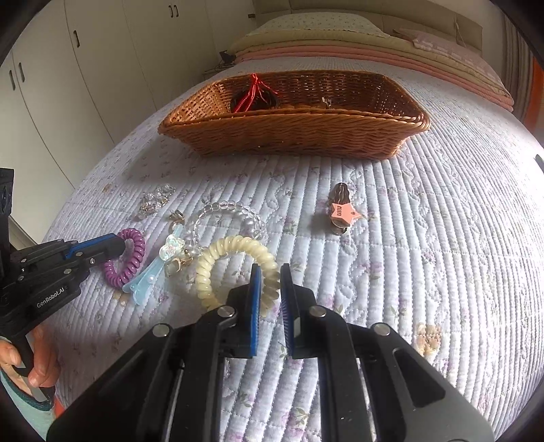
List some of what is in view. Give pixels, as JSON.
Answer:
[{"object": "cream spiral coil hair tie", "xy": [225, 266]}]

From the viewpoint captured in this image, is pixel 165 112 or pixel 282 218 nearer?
pixel 282 218

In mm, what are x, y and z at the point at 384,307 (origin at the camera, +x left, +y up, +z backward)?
(-72, -55, -111)

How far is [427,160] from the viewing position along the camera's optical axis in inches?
7.59

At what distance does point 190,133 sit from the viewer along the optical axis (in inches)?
7.41

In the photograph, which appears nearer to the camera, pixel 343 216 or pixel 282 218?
pixel 343 216

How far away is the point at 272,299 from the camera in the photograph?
0.119 metres

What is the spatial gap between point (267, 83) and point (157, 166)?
0.693 feet

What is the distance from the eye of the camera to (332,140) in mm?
187

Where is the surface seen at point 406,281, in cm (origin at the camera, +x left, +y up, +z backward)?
(-9.3, -4.2, -11.8)

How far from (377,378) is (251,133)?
0.681 ft

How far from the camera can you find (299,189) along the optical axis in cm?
18.5

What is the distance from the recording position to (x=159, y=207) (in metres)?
0.201

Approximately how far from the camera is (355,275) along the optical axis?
13.0 centimetres

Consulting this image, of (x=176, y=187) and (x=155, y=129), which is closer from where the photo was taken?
(x=176, y=187)

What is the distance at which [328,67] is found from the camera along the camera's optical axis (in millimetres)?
561

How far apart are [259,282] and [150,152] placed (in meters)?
0.305

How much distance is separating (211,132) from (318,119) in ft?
0.338
